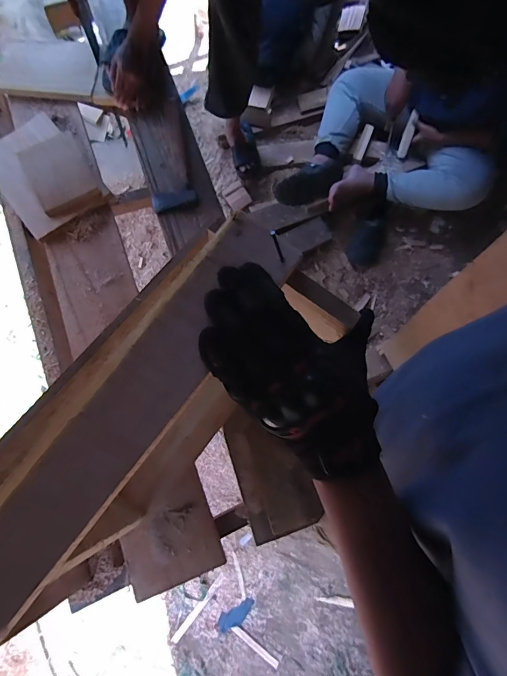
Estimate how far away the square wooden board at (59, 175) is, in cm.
85.5
